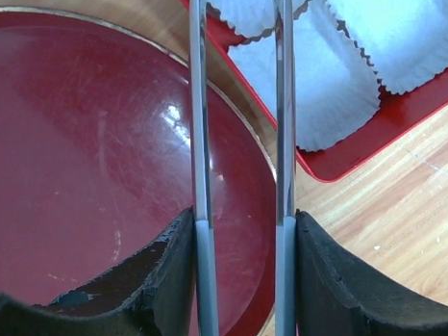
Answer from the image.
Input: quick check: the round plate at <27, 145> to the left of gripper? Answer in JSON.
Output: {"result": true}
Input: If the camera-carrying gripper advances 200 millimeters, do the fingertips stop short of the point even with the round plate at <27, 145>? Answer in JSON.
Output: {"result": false}
